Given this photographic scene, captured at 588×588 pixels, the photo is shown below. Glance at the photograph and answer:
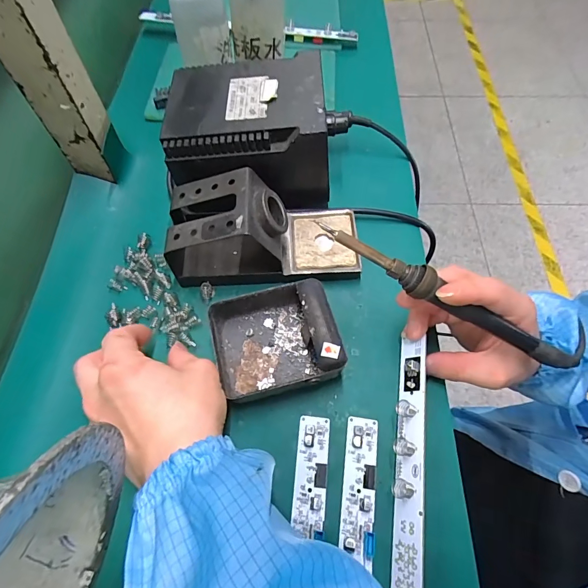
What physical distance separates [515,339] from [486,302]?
0.135 feet

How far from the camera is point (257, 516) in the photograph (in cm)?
15.7

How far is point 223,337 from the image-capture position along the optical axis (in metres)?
0.306

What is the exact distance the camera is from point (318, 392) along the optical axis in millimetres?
287

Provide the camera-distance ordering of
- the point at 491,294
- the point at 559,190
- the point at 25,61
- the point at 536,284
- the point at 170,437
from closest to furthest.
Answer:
the point at 170,437
the point at 491,294
the point at 25,61
the point at 536,284
the point at 559,190

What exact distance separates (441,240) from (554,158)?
598 millimetres

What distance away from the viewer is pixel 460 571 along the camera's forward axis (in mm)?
243

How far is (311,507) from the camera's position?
24.1 centimetres

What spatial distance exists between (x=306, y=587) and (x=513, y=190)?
149.8 centimetres

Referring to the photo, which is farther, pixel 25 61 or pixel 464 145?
pixel 464 145

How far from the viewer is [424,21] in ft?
6.242

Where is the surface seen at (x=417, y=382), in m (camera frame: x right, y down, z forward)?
(0.090, 0.064, 0.271)

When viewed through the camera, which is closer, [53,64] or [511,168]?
[53,64]

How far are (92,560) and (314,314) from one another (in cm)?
19.2

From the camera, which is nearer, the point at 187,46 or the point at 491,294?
the point at 491,294

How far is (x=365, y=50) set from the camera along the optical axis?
51.4 cm

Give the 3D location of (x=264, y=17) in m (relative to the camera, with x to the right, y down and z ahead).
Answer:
(-0.030, -0.280, 0.375)

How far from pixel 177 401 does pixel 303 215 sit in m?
0.208

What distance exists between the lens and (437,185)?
1.369 meters

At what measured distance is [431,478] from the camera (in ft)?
0.859

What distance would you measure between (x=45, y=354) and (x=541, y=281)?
127.7 cm

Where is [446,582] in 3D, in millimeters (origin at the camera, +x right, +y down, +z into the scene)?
(98, 186, 239)

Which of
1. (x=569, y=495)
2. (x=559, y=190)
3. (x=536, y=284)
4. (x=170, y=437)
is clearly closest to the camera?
(x=170, y=437)
